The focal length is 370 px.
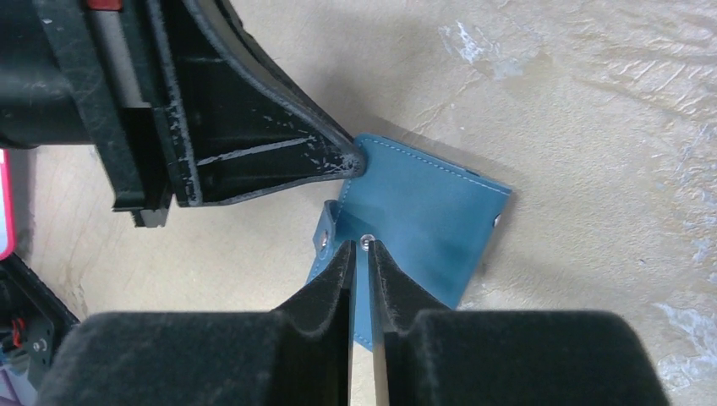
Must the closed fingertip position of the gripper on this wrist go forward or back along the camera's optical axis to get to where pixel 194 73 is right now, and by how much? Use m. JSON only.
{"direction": "back", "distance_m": 0.019}

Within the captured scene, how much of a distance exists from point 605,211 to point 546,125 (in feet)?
0.146

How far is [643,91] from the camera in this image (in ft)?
0.472

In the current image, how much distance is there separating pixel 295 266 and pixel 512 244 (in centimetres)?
13.1

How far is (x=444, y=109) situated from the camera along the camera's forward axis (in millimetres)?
180

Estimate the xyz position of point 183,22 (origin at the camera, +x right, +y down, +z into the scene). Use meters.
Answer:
(-0.060, -0.061, 0.119)

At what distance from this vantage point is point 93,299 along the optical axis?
35.5 centimetres

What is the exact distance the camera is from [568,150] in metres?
0.158

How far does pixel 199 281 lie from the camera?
0.279 meters

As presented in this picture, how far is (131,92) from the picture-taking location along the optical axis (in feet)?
0.372

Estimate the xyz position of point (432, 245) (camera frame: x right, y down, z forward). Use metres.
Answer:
(0.032, 0.017, 0.175)

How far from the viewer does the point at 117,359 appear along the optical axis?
3.2cm

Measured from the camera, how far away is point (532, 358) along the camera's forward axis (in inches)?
1.24

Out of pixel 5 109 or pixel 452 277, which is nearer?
pixel 5 109

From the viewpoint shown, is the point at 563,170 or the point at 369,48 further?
the point at 369,48

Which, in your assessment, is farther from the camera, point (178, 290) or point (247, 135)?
point (178, 290)

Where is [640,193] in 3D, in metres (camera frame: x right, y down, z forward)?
(0.112, -0.007, 0.148)

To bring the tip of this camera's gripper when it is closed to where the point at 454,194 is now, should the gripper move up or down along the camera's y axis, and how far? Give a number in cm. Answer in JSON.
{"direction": "up", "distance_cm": 2.2}

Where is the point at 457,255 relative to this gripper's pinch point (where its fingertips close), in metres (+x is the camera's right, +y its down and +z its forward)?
(0.045, 0.007, 0.022)

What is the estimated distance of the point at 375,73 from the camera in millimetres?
194

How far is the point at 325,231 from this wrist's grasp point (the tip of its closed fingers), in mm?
56

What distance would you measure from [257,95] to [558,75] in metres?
0.127

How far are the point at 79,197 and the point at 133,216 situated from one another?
0.933ft

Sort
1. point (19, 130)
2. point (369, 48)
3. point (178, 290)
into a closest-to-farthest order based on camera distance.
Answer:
point (19, 130) → point (369, 48) → point (178, 290)

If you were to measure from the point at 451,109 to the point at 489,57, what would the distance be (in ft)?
0.091

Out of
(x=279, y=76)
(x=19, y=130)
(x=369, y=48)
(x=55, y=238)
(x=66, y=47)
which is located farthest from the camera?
(x=55, y=238)

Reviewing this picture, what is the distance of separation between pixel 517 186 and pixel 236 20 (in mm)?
140
